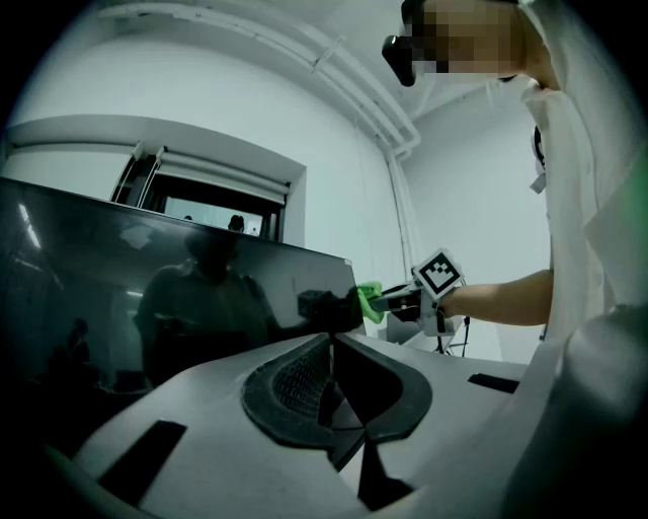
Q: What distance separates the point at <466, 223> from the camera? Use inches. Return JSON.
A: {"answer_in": 47.0}
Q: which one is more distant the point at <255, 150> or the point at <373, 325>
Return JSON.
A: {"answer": "point at <373, 325>"}
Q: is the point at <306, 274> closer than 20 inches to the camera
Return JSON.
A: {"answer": true}
